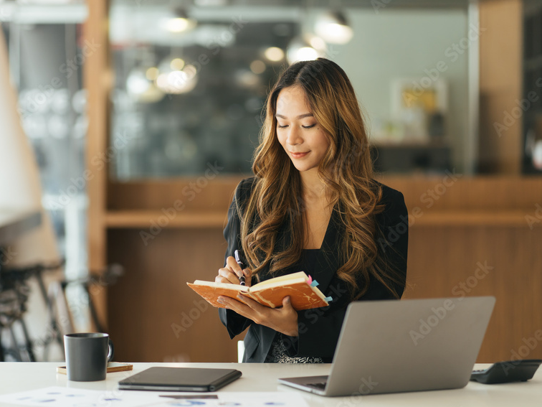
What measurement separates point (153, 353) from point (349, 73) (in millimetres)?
3883

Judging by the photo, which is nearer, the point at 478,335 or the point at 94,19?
the point at 478,335

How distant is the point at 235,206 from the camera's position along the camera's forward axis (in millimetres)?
1894

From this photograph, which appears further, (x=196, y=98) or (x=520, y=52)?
(x=196, y=98)

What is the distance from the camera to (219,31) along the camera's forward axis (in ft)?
24.2

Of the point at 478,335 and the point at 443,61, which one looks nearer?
the point at 478,335

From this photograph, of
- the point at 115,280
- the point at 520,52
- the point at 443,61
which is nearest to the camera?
the point at 115,280

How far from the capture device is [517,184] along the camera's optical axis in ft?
14.0

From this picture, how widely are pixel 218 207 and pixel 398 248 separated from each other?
2.48 m

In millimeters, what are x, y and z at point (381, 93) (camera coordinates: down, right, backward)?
(-1089, 1091, -7232)

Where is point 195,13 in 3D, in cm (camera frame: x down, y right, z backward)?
(-188, -75, -718)

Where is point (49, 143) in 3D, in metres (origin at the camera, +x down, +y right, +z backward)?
(-0.55, -2.07, -6.69)

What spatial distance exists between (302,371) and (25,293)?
1931 mm

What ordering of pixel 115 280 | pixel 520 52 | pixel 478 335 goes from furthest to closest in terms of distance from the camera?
pixel 520 52 > pixel 115 280 > pixel 478 335

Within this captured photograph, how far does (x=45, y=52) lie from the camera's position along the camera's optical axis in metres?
6.78

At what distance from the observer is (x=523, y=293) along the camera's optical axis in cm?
417

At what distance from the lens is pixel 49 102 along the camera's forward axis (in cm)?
671

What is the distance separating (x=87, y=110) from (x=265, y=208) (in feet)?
8.24

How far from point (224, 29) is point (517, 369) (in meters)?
6.39

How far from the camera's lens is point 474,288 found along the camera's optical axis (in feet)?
13.6

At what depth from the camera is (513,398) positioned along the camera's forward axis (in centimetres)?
130

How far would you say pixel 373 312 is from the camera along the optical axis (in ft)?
3.85

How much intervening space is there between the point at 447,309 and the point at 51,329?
262 centimetres
